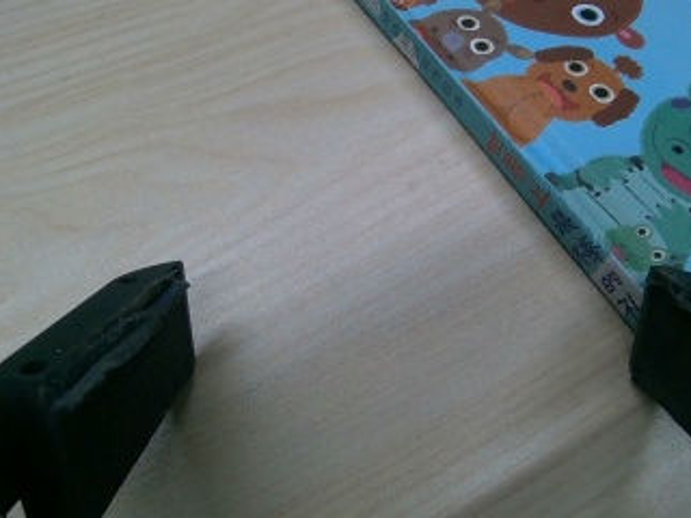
Does the point at x=50, y=98 appear closer to the camera than the point at x=208, y=350 in this picture? No
depth of the point at x=251, y=346
A rough figure will do. 10 centimeters
camera to the point at x=124, y=89 distance pls
A rough figure will do. 14 centimeters
depth from camera for the point at x=106, y=208
A rough figure will do. 12 centimeters
which one closer to camera, the point at x=573, y=219 or the point at x=322, y=104? The point at x=573, y=219
What distance separates the point at x=106, y=208 from the point at x=208, y=350? A rough figure will do. 5 centimeters
How far are the point at x=50, y=98 and the point at x=251, y=346 from each other? A rough figure will do. 10 centimeters
